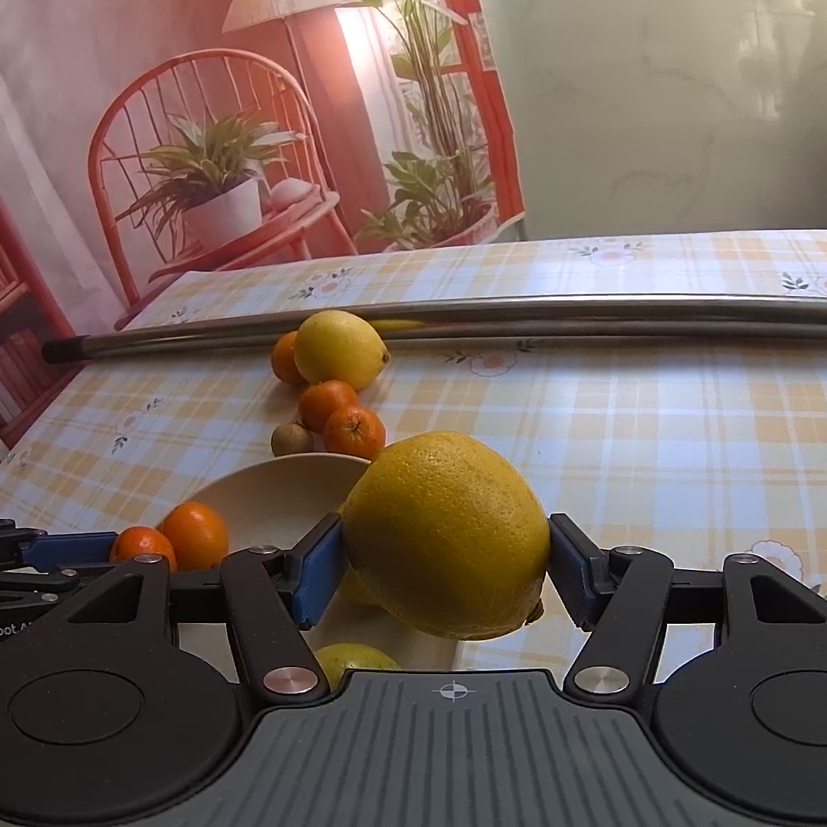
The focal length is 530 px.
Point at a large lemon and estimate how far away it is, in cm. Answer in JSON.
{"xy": [445, 531], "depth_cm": 11.3}
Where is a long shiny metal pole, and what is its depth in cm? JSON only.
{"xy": [642, 314], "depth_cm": 31.6}
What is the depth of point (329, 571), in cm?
11.1
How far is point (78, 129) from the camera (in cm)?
56.0
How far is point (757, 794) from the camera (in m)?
0.034
